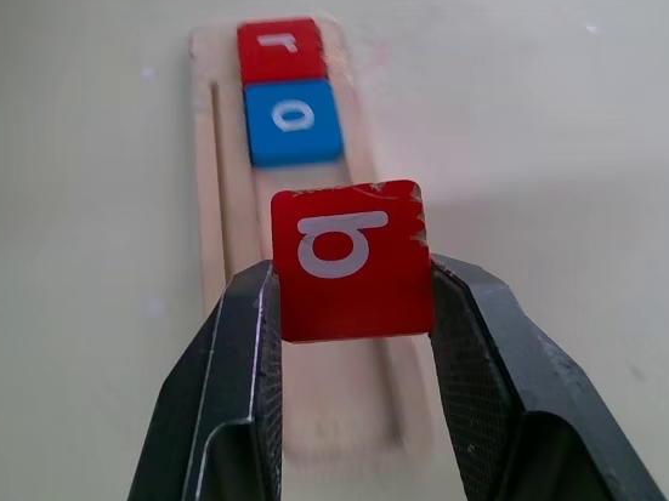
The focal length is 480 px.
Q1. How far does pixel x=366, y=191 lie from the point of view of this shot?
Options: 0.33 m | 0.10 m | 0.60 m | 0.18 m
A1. 0.10 m

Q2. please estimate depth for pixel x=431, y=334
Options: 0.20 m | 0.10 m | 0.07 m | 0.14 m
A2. 0.10 m

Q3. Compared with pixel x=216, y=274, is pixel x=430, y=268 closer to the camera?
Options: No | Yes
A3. Yes

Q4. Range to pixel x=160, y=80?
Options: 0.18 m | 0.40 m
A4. 0.18 m

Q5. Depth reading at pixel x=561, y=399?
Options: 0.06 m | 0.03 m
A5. 0.06 m

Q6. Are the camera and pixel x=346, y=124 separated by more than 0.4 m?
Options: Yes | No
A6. No

